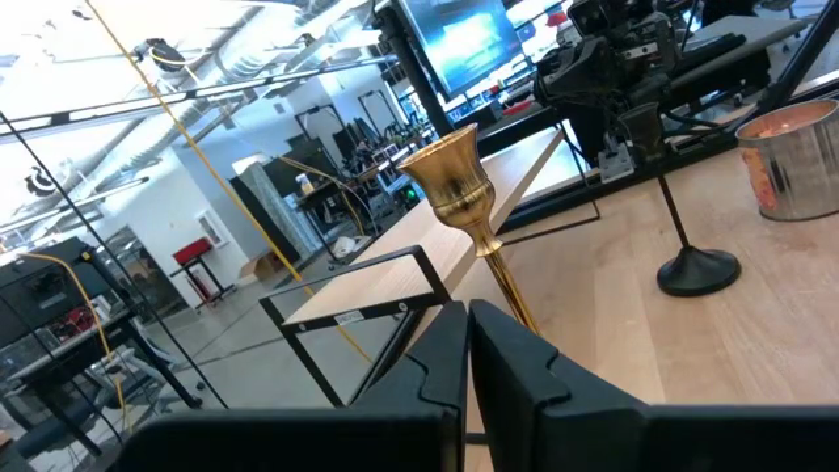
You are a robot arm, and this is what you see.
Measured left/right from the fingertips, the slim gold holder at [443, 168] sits 0.3 centimeters left.
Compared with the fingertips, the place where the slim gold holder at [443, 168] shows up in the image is higher.
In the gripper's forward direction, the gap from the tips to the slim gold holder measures 5.1 centimeters.
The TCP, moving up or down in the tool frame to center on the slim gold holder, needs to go 2.8 centimeters up.
